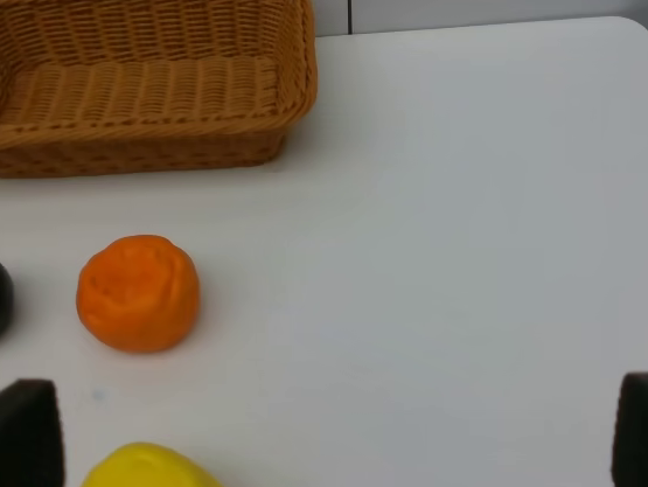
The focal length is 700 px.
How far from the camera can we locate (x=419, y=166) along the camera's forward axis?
21.66 inches

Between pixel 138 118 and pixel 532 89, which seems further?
pixel 532 89

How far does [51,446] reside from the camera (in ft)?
0.38

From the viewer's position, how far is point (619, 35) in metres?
0.65

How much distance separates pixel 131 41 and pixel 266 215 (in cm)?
22.8

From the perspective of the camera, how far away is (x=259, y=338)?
454 mm

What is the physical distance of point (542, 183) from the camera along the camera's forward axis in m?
0.53

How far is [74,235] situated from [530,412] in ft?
1.11

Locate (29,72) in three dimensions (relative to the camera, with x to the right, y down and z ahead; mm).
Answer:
(-264, -153, 633)

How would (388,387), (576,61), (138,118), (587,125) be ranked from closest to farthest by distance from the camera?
(388,387), (138,118), (587,125), (576,61)

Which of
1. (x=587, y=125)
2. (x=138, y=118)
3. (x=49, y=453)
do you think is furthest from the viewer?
(x=587, y=125)

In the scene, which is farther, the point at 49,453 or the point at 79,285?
the point at 79,285

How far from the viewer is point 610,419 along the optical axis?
0.41 metres

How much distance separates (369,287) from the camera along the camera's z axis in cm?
47.5

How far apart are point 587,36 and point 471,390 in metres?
0.39

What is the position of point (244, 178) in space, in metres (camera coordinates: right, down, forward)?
(-0.063, -0.052, 0.552)

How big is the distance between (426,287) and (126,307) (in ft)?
0.64

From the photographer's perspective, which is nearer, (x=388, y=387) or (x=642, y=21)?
(x=388, y=387)

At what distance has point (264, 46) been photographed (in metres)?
0.63

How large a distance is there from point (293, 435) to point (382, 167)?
232 mm

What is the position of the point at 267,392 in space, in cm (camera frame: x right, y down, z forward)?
(-3.4, 9.0, 42.7)

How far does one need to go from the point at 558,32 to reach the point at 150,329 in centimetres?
47.1

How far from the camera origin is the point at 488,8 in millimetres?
655
